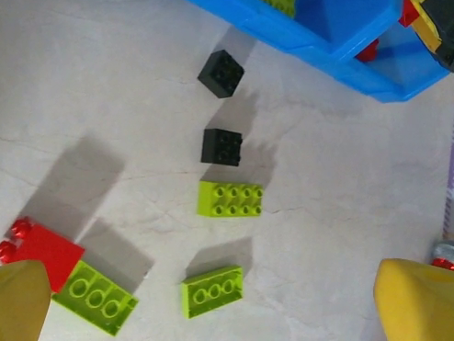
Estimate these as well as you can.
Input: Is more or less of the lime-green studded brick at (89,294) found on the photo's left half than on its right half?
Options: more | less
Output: more
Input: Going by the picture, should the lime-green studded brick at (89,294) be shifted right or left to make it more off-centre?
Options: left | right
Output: left
